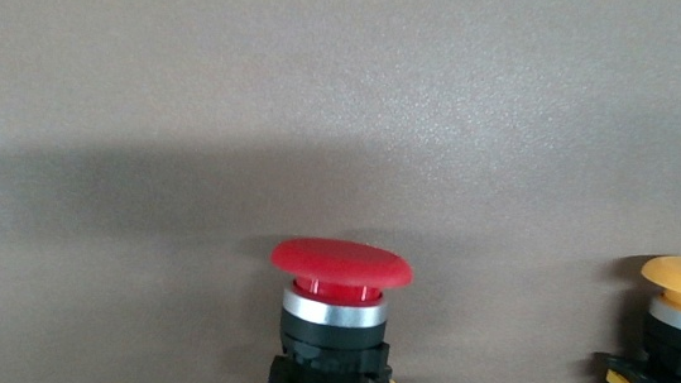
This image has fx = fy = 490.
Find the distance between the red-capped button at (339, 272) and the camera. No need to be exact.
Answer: 13 centimetres
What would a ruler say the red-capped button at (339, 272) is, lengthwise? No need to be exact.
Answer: 4 centimetres
